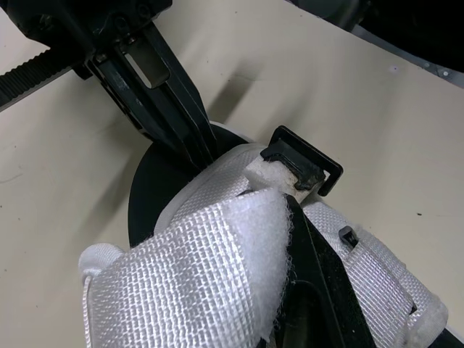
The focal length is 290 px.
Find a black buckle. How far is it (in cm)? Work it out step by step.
Location: (305, 161)
Edge pixels: (270, 143), (333, 187)
Span in pixels = √((333 − 270)² + (187 − 143)²) = 77 px
Real span ≈ 2.8 cm
Distance from the camera = focal length × real span ÷ span in pixels = 290 × 2.8 ÷ 77 = 10.5 cm
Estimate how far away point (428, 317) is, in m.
0.09
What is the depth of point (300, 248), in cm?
6.5
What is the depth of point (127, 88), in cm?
11.4
